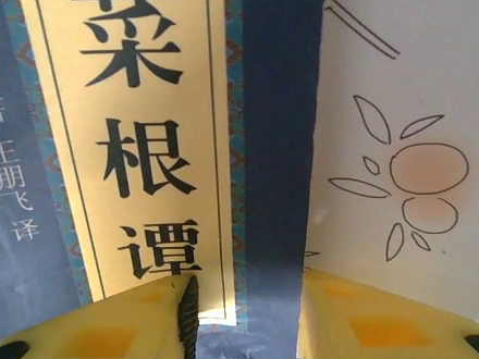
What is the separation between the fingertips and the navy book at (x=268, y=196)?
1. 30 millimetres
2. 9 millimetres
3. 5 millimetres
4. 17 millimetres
1

